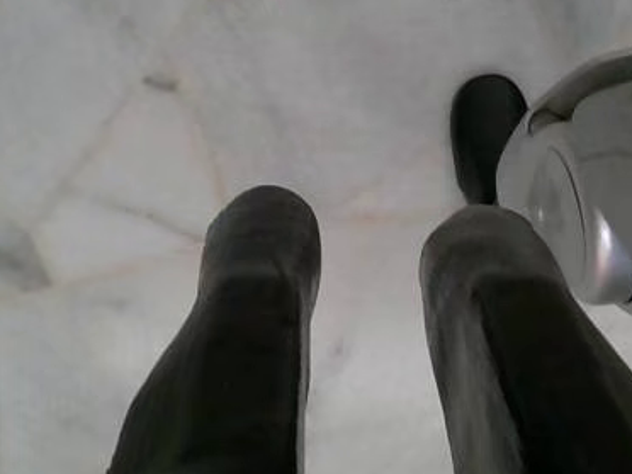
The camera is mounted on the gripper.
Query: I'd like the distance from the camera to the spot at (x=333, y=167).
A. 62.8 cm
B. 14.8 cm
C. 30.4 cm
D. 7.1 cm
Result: A.
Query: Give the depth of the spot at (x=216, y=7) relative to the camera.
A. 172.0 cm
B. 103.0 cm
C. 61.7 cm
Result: C.
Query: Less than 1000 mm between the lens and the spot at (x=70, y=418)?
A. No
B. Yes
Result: B.
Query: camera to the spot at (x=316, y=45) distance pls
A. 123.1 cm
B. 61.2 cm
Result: B.
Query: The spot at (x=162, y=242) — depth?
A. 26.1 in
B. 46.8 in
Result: A.
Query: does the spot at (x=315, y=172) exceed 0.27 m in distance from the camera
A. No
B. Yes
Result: B.
